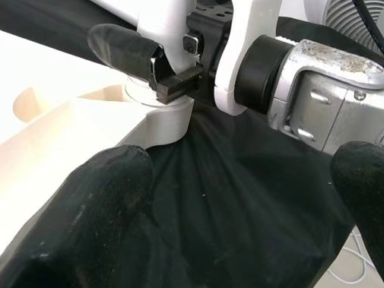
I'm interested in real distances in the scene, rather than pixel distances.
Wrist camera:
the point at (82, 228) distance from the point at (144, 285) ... 10 cm
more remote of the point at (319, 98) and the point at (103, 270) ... the point at (319, 98)
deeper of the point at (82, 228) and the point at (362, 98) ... the point at (362, 98)
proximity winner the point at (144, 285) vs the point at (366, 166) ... the point at (366, 166)
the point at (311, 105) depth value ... 15 cm
